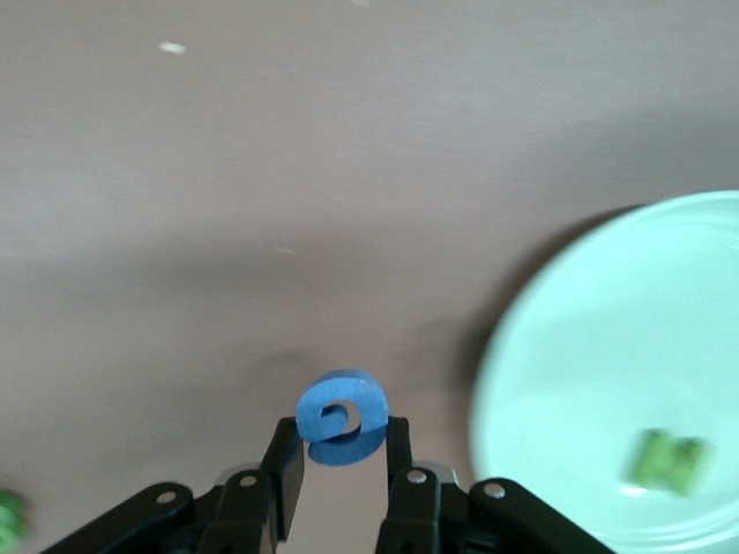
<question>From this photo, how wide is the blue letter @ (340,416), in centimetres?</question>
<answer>3 centimetres</answer>
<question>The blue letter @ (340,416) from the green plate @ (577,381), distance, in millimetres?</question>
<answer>130 millimetres</answer>
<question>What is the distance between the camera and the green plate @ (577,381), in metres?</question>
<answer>0.22 metres</answer>
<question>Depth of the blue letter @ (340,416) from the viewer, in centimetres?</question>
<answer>15 centimetres</answer>
